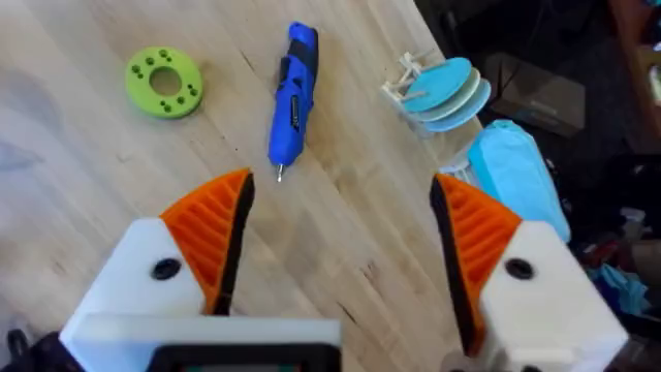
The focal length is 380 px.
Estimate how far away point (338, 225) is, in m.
0.583
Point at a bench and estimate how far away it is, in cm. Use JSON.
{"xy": [84, 135], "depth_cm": 44.6}
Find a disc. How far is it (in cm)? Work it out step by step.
Position in the image: (163, 81)
Endpoints: (163, 47), (163, 117)
Size in the image = 117 - 47 = 70 px
True size ≈ 8.8 cm
Depth = focal length * true size / size in the image = 380 * 8.8 / 70 = 47.8 cm
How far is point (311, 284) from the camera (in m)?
0.561
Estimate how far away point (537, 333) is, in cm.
12.5
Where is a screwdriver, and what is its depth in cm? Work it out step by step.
Position in the image: (294, 94)
Endpoints: (275, 99), (312, 105)
Size in the image = sqrt((312 - 275)^2 + (105 - 99)^2) = 37 px
True size ≈ 5.1 cm
Depth = focal length * true size / size in the image = 380 * 5.1 / 37 = 52.4 cm
